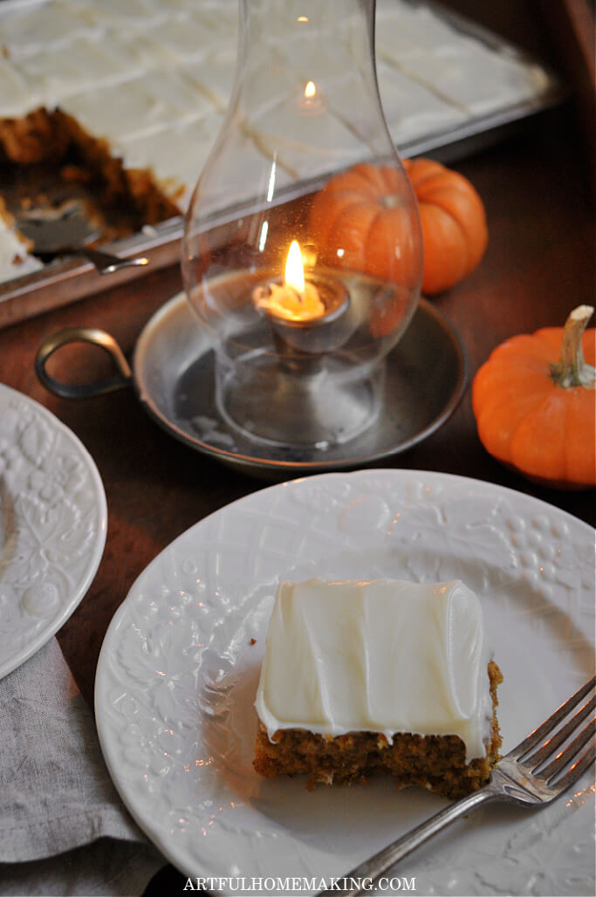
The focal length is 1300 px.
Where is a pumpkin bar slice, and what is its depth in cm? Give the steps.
Position in the image: (379, 686)
Edges: (262, 668), (496, 702)
Apparent size = sqrt((496 - 262)**2 + (702 - 668)**2) = 236 px
Physical size ~ 7.2 cm
Depth = focal length * physical size / apparent size = 1300 * 7.2 / 236 = 39.7 cm
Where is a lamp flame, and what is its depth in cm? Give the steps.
Position in the image: (295, 268)
Edges: (292, 239), (299, 295)
Apparent size = sqrt((299 - 292)**2 + (295 - 239)**2) = 56 px
Physical size ~ 2.2 cm
Depth = focal length * physical size / apparent size = 1300 * 2.2 / 56 = 51.1 cm
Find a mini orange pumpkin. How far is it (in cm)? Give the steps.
Position in the image: (386, 222)
Edges: (311, 213), (487, 232)
Apparent size = sqrt((487 - 311)**2 + (232 - 213)**2) = 177 px
Physical size ~ 7.0 cm
Depth = focal length * physical size / apparent size = 1300 * 7.0 / 177 = 51.4 cm
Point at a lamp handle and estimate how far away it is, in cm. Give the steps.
Position in the image: (83, 387)
Edges: (35, 357), (130, 370)
Apparent size = sqrt((130 - 35)**2 + (370 - 357)**2) = 96 px
Physical size ~ 3.8 cm
Depth = focal length * physical size / apparent size = 1300 * 3.8 / 96 = 51.5 cm
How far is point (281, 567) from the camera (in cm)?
45.9
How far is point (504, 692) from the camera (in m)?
0.425
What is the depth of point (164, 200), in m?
0.660
